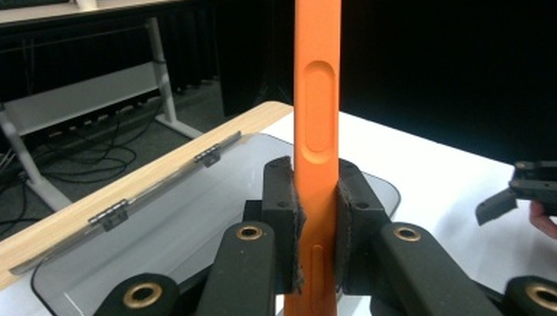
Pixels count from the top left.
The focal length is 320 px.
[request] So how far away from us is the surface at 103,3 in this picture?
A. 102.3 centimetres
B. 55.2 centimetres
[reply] A
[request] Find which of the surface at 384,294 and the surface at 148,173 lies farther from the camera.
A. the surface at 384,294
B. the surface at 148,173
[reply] B
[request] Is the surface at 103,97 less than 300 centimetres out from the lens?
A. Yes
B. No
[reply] A
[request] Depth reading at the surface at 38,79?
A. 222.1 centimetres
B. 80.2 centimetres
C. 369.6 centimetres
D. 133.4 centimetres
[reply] D
